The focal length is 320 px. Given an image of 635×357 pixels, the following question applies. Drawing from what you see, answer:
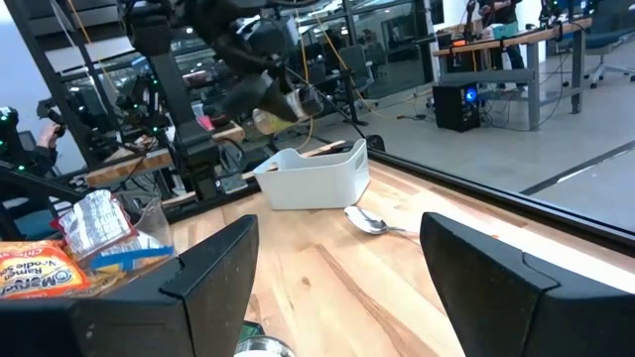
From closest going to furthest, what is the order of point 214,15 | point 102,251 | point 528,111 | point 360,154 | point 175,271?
point 175,271 → point 214,15 → point 102,251 → point 360,154 → point 528,111

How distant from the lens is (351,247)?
437 millimetres

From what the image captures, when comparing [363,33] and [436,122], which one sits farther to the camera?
[363,33]

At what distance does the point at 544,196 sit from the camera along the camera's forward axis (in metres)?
1.939

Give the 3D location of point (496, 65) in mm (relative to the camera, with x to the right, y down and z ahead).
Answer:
(1833, -1113, 3246)

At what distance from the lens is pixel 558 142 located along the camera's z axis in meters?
2.598

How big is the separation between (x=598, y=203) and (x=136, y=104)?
2.553m

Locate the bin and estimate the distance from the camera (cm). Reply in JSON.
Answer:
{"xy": [313, 178], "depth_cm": 55.7}

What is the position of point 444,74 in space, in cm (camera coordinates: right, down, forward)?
(141.2, -111.1, 354.2)

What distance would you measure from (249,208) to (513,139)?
9.666 ft

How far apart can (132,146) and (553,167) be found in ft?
9.104

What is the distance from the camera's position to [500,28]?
9.672ft

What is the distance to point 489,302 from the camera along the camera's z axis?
76 mm

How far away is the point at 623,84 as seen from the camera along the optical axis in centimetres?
351.4

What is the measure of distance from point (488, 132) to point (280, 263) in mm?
3301

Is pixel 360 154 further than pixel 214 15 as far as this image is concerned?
Yes

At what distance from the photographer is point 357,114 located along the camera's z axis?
5051 mm

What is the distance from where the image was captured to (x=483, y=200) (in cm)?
46.4
